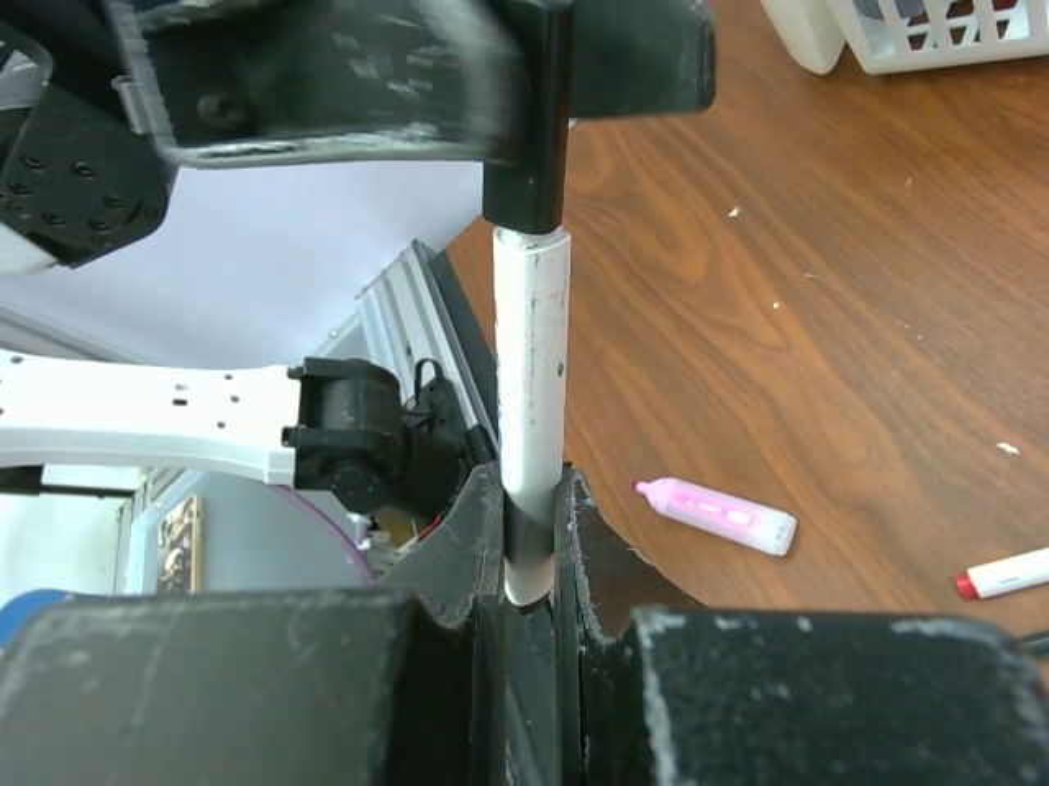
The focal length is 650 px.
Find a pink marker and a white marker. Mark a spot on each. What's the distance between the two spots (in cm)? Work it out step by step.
Pink marker: at (762, 528), depth: about 34.5 cm
White marker: at (1021, 572), depth: about 27.5 cm
Offset in the image plane: about 8.8 cm
Depth offset = 34.5 - 27.5 = 7.0 cm
Distance = sqrt(offset in the image plane^2 + depth offset^2) = sqrt(8.8^2 + 7.0^2) = 11.2 cm
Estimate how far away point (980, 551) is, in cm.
29.3
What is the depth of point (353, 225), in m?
0.651
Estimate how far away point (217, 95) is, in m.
0.089
